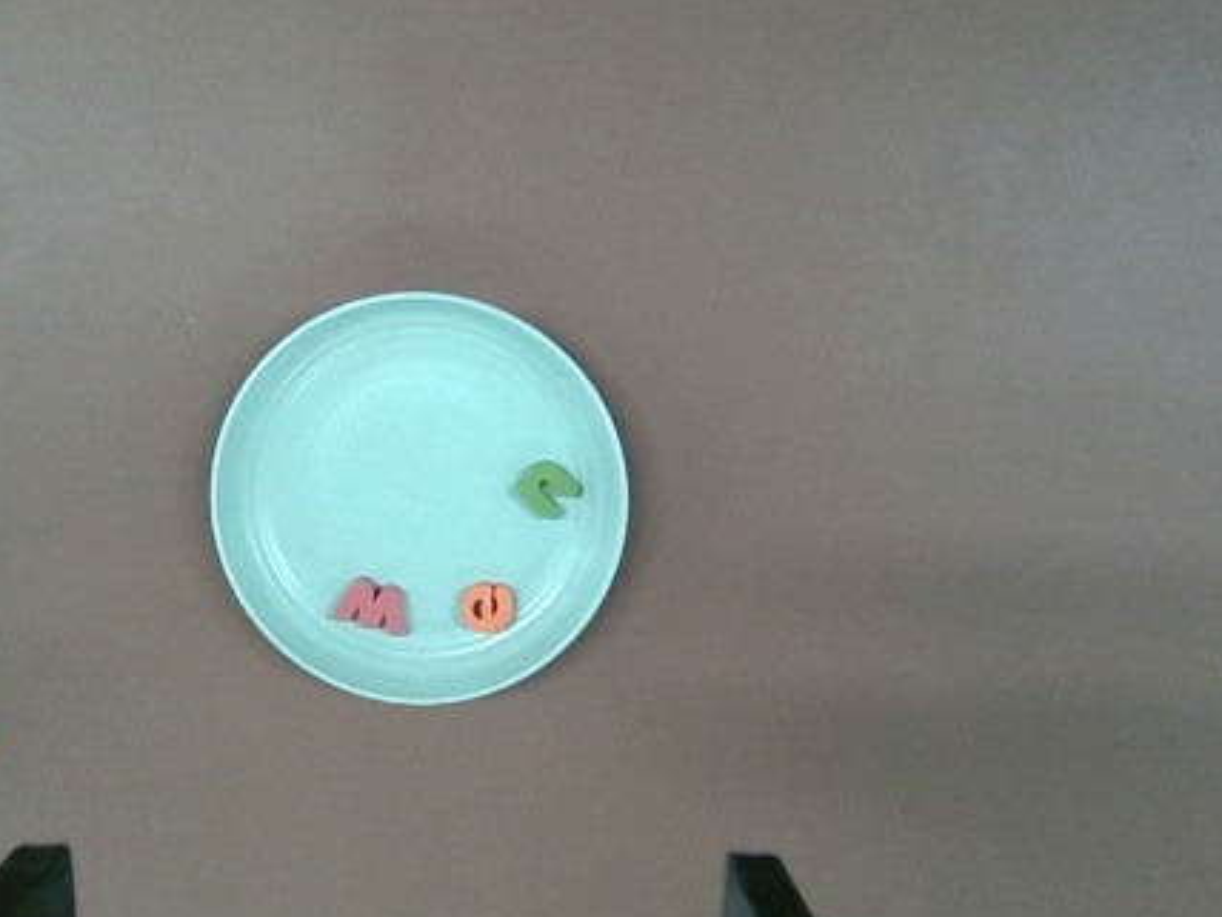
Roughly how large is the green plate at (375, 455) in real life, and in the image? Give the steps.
True span: about 19.9 cm
Opposite edges: (209, 498), (629, 498)
Apparent span = 629 - 209 = 420 px
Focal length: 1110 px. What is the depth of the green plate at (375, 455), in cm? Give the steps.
Distance from the camera = focal length * true span / apparent span = 1110 * 19.9 / 420 = 52.6 cm
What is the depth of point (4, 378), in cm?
55.3
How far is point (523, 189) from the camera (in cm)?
52.4
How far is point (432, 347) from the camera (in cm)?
52.6
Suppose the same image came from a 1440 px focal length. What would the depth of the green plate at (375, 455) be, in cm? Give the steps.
Distance from the camera = focal length * true span / apparent span = 1440 * 19.9 / 420 = 68.2 cm
